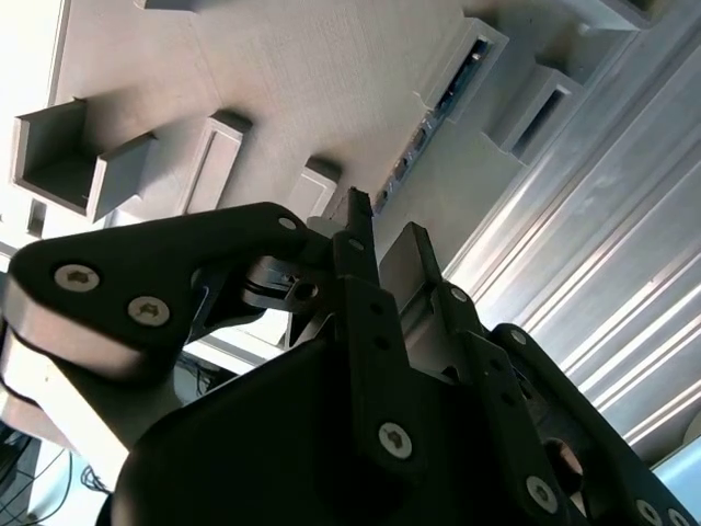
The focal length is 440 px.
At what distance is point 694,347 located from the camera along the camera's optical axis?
0.832 feet

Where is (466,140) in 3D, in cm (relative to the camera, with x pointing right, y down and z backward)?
(5.4, -5.4, -19.8)

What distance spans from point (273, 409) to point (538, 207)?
18.9 cm

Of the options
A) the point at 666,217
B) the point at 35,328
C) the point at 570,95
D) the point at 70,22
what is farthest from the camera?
the point at 666,217

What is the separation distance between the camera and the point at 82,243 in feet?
0.259

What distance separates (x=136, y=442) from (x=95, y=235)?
0.133 ft

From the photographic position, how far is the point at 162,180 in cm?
21.9

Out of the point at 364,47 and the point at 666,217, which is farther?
the point at 666,217

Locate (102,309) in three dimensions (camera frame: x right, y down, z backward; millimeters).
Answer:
(-40, 8, -69)

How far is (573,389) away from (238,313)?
87 mm

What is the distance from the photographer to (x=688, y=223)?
0.216 m

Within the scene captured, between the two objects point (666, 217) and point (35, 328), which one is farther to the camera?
point (666, 217)

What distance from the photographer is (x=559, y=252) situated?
9.02 inches

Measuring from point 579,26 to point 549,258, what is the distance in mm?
110

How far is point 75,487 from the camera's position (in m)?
1.563

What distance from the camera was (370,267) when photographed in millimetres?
115

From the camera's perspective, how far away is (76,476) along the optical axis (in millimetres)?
1544

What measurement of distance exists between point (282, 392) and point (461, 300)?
71 millimetres

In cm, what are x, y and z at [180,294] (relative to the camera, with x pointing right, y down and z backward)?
(-3.1, 0.6, -7.9)

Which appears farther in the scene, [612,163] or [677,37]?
[612,163]

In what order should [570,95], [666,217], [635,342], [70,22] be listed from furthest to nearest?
[635,342]
[666,217]
[70,22]
[570,95]

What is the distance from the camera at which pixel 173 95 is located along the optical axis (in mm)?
197

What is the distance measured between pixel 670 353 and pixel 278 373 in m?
0.275
